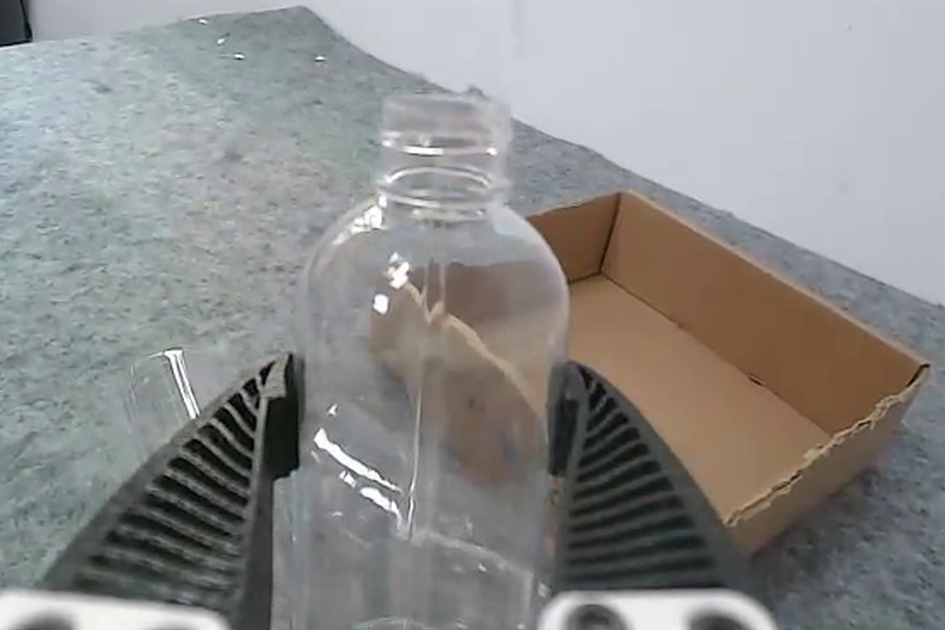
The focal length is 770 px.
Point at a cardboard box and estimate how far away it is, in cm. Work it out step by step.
Pixel: (768, 389)
Endpoints: (603, 198), (852, 476)
Apparent span = sqrt((852 - 603)^2 + (476 - 198)^2) = 373 px
Physical span: about 17.7 cm
Depth = focal length * physical span / apparent span = 770 * 17.7 / 373 = 36.5 cm
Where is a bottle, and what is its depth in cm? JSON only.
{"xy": [462, 375], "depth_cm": 12.3}
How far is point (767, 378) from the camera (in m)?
0.36
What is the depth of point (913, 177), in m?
0.43
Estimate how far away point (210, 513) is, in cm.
9.3
